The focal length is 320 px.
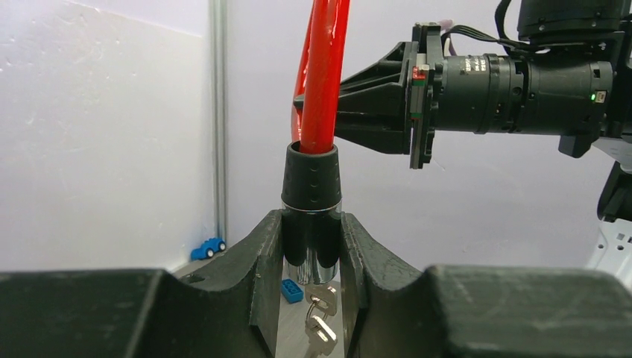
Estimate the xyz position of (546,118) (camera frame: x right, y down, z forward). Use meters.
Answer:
(0.158, -0.042, 0.218)

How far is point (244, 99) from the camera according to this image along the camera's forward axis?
857 mm

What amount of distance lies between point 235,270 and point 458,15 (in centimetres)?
69.1

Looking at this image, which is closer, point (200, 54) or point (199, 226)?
point (200, 54)

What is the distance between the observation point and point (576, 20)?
0.20 meters

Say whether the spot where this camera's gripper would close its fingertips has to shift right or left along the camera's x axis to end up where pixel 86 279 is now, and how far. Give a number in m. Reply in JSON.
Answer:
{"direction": "left", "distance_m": 0.021}

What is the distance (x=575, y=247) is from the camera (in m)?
0.60

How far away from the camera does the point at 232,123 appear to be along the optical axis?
2.911 feet

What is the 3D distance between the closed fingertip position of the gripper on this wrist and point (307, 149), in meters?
0.04

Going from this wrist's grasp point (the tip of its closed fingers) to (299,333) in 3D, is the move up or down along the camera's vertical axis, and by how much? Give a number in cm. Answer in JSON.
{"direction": "down", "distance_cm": 27.5}

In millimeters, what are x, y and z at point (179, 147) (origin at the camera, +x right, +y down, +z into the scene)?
(-338, -81, 797)

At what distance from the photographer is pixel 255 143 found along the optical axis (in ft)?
2.85

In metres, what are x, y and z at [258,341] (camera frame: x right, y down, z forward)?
(-0.014, 0.038, 0.075)

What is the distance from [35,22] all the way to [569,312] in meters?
0.71

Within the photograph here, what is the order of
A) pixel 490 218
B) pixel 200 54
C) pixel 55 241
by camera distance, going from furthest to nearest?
1. pixel 200 54
2. pixel 490 218
3. pixel 55 241

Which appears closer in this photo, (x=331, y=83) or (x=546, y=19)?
(x=331, y=83)

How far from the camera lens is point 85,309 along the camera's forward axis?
0.03 metres

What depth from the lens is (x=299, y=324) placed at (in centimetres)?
63.9

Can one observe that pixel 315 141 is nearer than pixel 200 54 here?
Yes

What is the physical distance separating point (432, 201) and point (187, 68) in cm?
65.3

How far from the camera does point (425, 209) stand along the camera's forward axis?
2.319ft

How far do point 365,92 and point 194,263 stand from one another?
0.79m

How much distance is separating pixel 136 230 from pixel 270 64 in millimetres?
503

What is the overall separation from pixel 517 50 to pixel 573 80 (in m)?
0.04

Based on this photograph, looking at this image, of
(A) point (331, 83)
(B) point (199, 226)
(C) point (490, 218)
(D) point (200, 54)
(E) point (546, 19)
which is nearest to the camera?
(A) point (331, 83)

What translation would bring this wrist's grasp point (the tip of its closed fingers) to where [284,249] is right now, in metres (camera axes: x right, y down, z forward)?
(-0.010, 0.010, -0.019)

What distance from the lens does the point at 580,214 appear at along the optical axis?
58.8 centimetres
